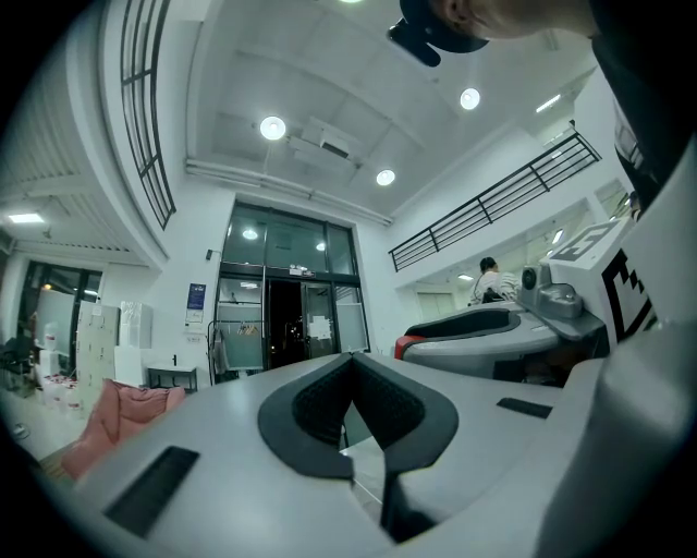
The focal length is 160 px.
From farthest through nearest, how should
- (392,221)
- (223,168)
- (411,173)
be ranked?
1. (392,221)
2. (411,173)
3. (223,168)

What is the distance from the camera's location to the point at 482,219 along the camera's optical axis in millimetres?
3348

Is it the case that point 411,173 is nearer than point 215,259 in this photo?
No

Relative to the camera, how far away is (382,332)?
4551 millimetres

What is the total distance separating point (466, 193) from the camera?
379.1 cm

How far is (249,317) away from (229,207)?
2.657 metres

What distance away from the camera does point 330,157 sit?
12.209 ft

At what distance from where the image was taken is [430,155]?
14.327 ft

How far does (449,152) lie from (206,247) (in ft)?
23.913

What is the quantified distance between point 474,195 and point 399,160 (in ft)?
8.590

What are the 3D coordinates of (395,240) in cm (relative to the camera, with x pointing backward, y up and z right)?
(-587.3, 131.3, 174.1)

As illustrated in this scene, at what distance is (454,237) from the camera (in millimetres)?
4015

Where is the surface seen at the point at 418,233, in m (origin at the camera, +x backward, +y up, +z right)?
(-4.884, 1.331, 2.214)

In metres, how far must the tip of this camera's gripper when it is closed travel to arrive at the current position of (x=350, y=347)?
4.510

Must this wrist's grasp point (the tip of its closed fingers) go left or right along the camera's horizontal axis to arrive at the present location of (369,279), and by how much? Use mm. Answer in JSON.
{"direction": "right", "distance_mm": 634}

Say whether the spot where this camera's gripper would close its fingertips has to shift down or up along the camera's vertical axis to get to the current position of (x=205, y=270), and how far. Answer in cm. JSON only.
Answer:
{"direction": "up", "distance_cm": 14.8}

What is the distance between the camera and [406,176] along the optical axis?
5141 millimetres

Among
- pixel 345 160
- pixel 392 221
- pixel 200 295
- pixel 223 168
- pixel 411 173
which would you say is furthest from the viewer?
pixel 392 221

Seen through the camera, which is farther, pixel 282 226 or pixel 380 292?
pixel 380 292

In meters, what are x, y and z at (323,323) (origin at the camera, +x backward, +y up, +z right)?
(-4.041, -1.207, -0.632)

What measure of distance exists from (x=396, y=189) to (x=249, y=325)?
248.89 inches

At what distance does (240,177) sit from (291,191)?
1.404m

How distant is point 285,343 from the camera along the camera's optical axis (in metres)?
3.408

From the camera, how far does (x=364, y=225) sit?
579.6cm

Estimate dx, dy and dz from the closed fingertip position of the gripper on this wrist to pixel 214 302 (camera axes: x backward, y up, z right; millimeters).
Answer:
(-2479, -458, -2576)

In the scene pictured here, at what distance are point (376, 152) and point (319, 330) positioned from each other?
5472 millimetres

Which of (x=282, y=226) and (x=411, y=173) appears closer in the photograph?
(x=282, y=226)
